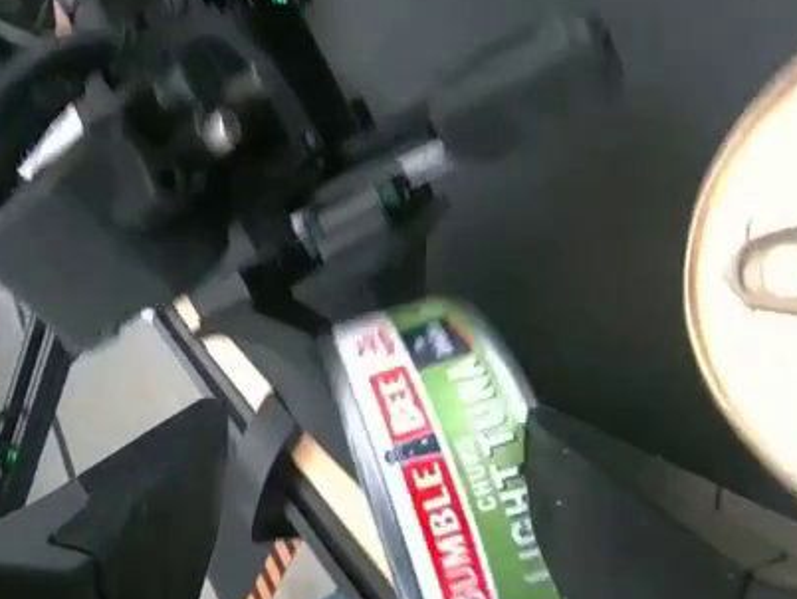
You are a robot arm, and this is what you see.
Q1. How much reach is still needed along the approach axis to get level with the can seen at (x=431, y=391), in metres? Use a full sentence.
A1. The approach-axis offset between the TCP and the can seen at (x=431, y=391) is 0.010 m.

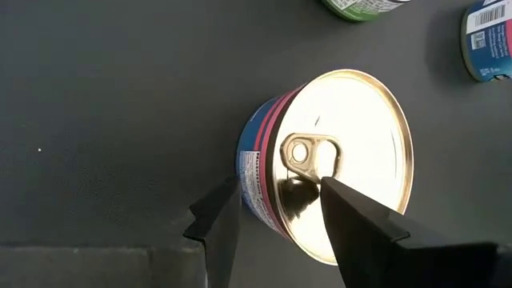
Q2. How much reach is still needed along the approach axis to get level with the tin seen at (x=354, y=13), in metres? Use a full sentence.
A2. The approach-axis offset between the TCP and the tin seen at (x=354, y=13) is 0.083 m.

